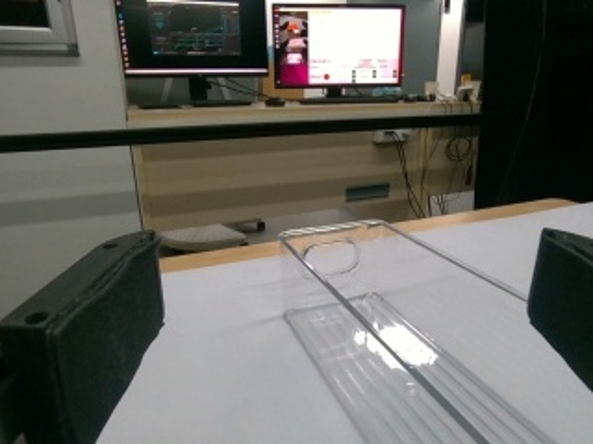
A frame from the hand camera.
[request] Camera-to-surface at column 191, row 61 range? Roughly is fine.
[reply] ~6 ft
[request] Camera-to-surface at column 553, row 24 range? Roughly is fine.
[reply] ~5 ft
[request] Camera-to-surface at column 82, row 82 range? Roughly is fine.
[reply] ~4 ft
